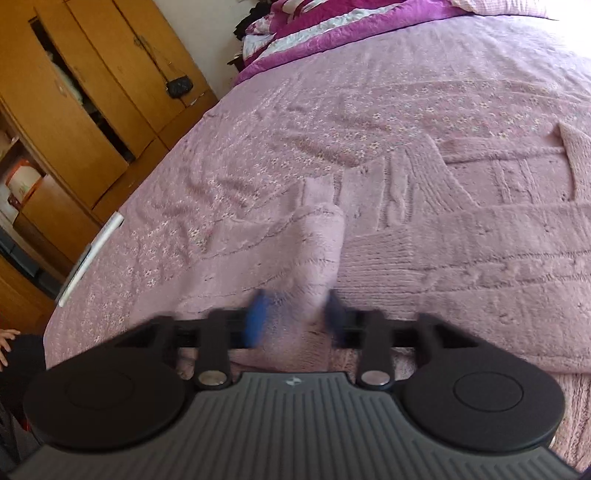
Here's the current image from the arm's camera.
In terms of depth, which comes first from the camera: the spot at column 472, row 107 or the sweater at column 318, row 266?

sweater at column 318, row 266

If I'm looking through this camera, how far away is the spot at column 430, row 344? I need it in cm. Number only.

6.8

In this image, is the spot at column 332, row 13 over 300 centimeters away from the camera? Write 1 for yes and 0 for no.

0

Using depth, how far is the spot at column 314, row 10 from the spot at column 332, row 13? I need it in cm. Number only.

13.7

